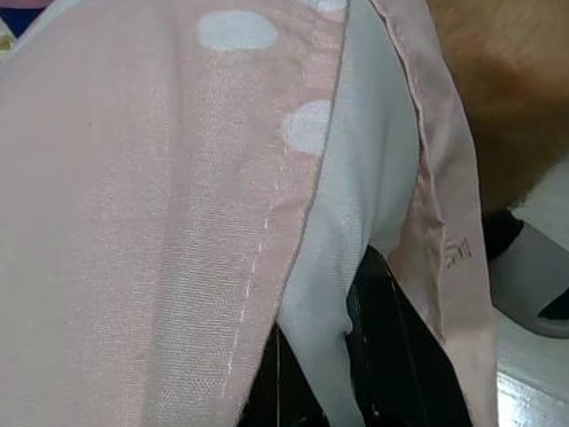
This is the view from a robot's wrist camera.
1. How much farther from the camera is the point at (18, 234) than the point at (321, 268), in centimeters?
About 2.2 cm further away.
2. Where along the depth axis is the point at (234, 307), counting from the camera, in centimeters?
That's 7.3 cm.
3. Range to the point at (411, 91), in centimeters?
Roughly 12.5 cm from the viewpoint.
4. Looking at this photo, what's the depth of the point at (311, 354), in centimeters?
It's roughly 7.0 cm from the lens.
